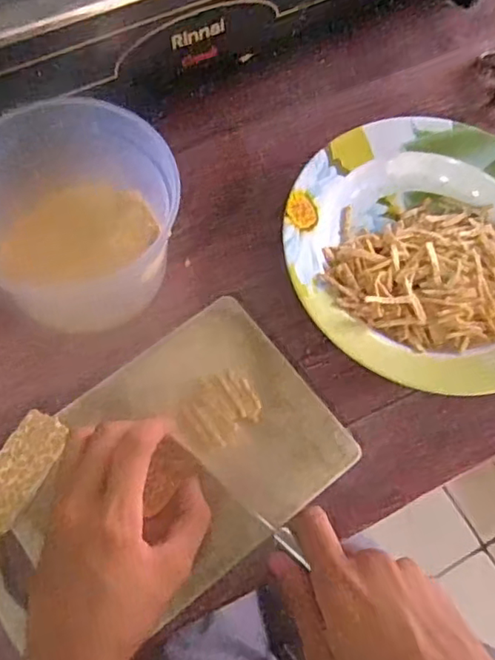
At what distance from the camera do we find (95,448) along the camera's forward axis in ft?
1.114

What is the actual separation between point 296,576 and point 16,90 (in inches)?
14.01

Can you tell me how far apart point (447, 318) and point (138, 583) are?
0.274 metres

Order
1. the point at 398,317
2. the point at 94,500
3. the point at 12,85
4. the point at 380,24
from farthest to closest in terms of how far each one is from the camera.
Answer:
the point at 380,24
the point at 398,317
the point at 12,85
the point at 94,500

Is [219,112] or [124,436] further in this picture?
[219,112]

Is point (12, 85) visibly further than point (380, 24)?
No

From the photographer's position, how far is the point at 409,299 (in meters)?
0.436

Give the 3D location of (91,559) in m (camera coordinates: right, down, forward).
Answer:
(-0.085, 0.123, 0.319)

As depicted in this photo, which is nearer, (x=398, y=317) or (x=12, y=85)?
(x=12, y=85)

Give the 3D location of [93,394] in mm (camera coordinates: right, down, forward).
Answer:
(-107, 44, 406)

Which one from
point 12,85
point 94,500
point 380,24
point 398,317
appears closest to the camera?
point 94,500

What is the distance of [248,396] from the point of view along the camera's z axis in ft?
1.366

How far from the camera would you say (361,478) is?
0.416m

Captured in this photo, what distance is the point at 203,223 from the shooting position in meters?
0.461

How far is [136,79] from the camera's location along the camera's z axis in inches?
15.75

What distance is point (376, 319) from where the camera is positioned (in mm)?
433

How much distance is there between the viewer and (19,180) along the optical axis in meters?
0.388

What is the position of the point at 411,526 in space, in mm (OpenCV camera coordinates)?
(306, 370, 1176)

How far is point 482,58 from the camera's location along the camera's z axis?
53.1cm

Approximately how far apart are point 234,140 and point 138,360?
18.7 centimetres

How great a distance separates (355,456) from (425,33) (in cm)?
35.7

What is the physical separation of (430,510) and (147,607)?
96.6 cm

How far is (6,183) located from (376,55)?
321 millimetres
